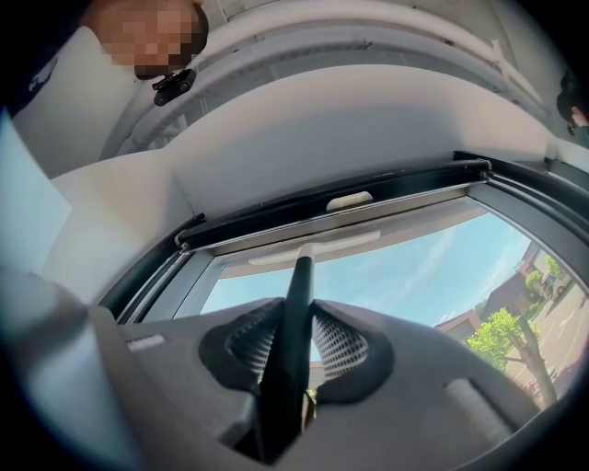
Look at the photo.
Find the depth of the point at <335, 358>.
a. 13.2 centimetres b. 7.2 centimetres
b
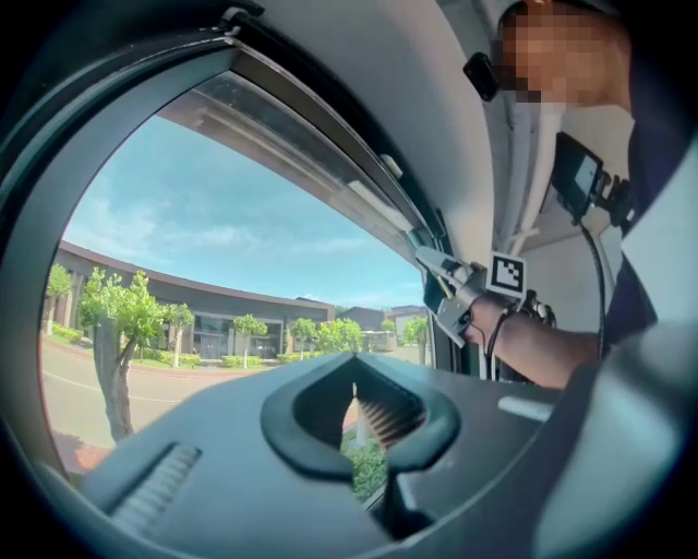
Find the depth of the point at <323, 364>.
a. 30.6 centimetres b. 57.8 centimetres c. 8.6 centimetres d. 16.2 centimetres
c
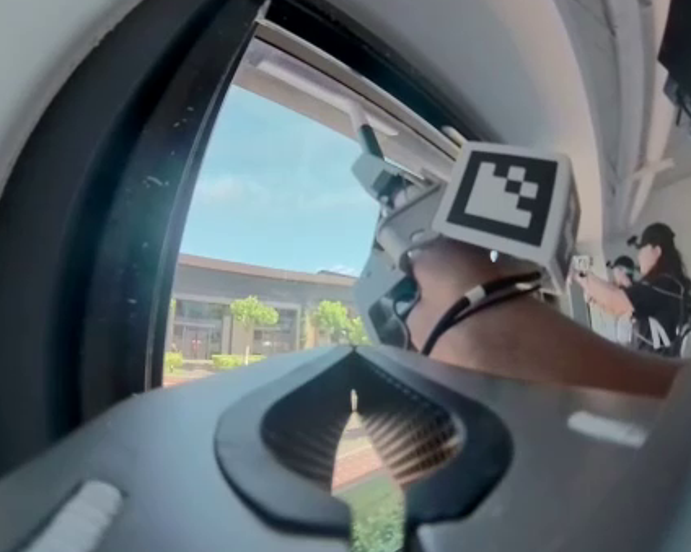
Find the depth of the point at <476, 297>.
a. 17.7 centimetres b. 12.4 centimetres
b
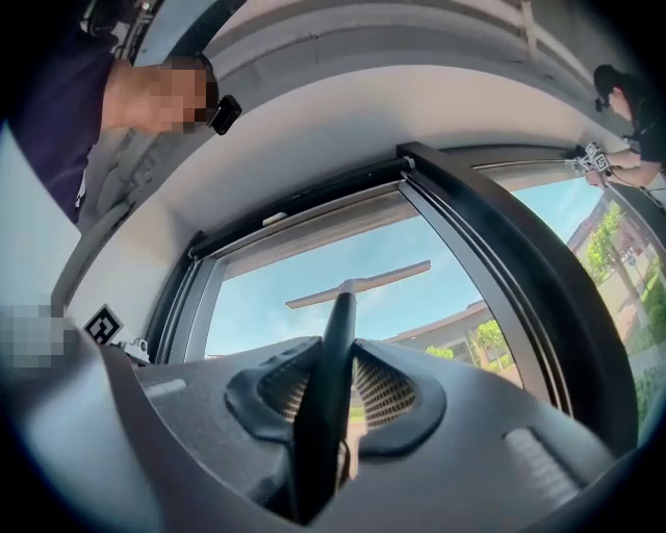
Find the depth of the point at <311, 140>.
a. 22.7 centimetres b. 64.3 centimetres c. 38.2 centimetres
c
